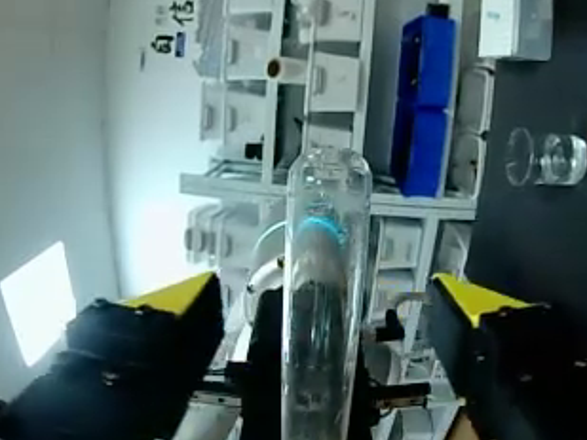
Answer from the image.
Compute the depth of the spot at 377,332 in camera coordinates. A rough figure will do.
27 cm
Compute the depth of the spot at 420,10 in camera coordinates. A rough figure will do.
202 cm
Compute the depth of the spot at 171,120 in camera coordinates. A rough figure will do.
245 cm
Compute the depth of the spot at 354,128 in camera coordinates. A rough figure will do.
182 cm
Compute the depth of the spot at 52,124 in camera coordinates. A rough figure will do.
199 cm
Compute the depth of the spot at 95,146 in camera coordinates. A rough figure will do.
249 cm
